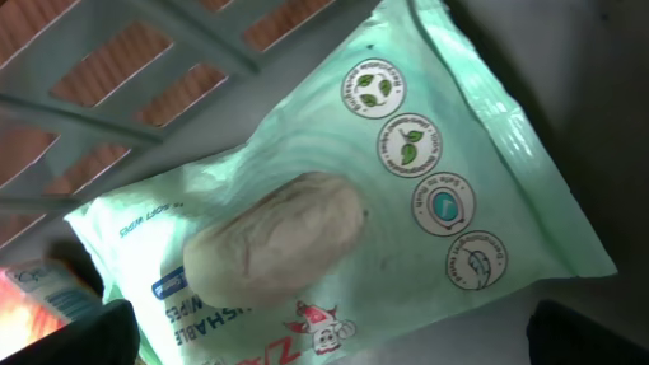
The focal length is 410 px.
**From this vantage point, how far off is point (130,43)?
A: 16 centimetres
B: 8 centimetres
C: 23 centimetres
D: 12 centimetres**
B

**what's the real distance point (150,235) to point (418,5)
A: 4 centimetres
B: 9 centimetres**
B

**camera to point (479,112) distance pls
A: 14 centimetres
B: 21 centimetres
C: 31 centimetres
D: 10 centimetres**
D

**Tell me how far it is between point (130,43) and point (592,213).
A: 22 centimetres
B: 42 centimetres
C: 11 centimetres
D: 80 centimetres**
C

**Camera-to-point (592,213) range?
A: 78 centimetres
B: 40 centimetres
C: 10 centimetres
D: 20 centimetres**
C

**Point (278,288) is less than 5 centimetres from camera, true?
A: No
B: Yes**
A

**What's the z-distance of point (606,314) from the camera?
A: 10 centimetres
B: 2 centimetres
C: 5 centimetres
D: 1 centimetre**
A

